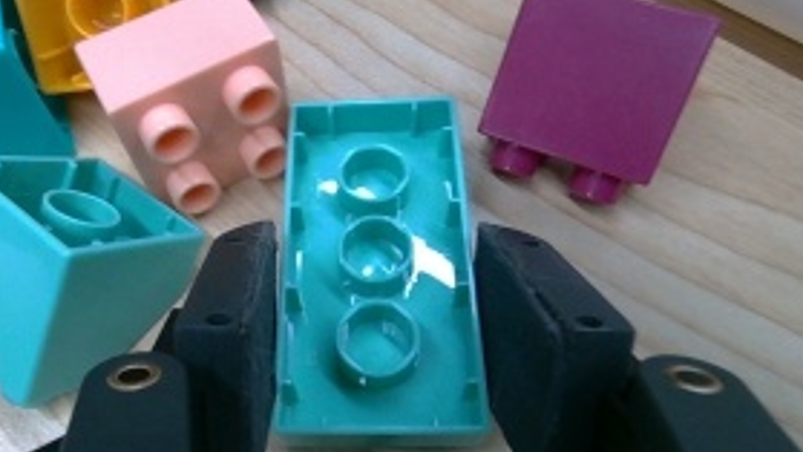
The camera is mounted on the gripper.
Depth of the salmon-pink brick at (182, 67) from the viewer?
[1] 10.5 cm
[2] 15.0 cm
Answer:
[1]
How far off is the turquoise brick at (59, 251) from whoever took this picture?
[1] 8.9 cm
[2] 19.0 cm
[3] 4.2 cm
Answer:
[1]
What's the distance between the salmon-pink brick at (182, 67) and the turquoise brick at (59, 251)?
[1] 8.8 cm
[2] 3.8 cm
[3] 5.8 cm
Answer:
[2]
